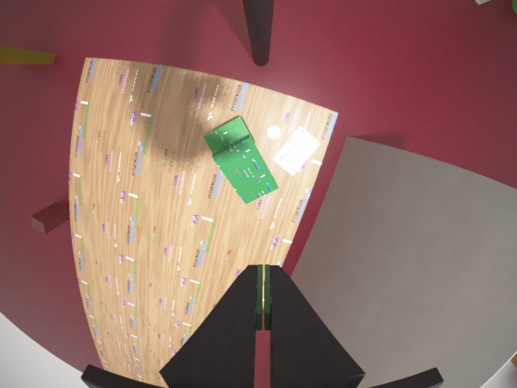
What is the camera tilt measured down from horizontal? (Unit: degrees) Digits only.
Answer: 72
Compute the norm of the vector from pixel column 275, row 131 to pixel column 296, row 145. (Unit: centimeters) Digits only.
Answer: 4.9
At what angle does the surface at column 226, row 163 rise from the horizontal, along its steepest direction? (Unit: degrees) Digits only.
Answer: 22
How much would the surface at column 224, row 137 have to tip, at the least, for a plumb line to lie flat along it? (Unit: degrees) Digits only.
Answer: 90
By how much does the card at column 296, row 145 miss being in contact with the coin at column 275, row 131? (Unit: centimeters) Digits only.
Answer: 1.9
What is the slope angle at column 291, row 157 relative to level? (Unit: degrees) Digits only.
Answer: 0
